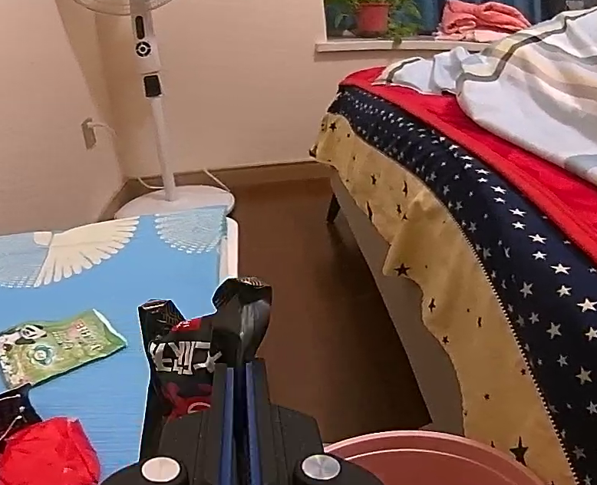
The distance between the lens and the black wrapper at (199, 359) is one hundred thirty-two millimetres.
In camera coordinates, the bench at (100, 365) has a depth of three hundred eighty-seven millimetres.
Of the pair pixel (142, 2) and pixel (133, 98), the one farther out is pixel (133, 98).
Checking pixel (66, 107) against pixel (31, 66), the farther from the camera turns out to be pixel (66, 107).
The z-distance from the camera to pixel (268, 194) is one thousand six hundred forty-three millimetres.
